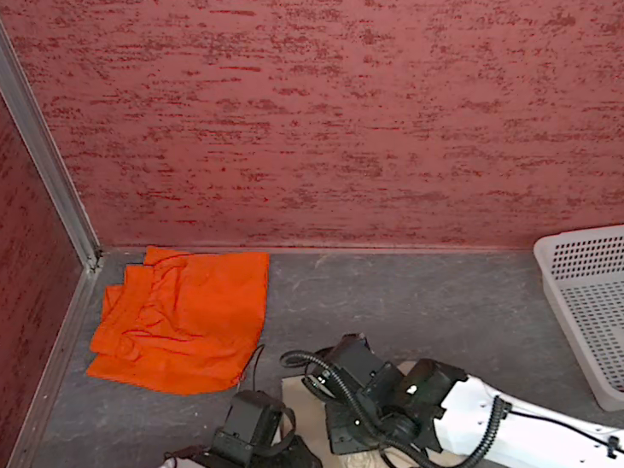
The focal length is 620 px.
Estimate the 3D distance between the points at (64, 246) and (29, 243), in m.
0.140
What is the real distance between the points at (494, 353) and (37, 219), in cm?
84.8
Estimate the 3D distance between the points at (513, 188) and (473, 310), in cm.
23.8
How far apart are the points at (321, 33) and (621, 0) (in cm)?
43.5
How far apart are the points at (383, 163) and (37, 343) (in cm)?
69.0
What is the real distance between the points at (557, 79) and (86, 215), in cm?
89.5
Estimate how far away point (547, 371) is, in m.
1.067
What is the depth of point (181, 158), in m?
1.101
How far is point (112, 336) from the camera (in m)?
1.054
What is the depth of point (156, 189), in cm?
115.7
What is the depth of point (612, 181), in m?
1.138
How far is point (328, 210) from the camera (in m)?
1.192
